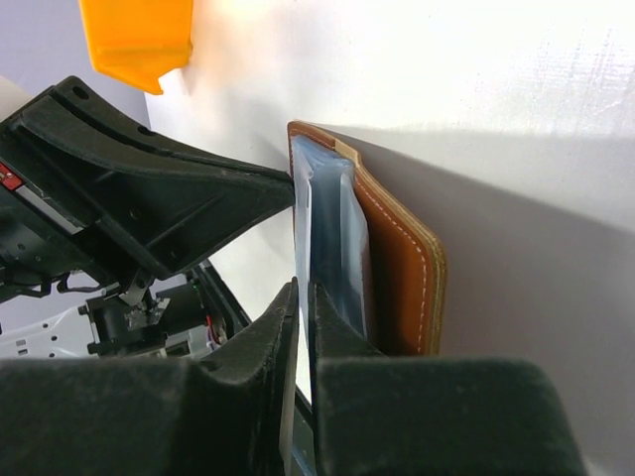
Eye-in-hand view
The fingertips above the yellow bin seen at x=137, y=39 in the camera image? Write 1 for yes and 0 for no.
0
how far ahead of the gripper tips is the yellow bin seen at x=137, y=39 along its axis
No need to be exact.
23 cm
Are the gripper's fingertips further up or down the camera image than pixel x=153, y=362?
up
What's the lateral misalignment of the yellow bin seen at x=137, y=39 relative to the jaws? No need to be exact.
13 cm to the left
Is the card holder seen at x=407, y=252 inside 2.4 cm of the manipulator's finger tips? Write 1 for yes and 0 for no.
0
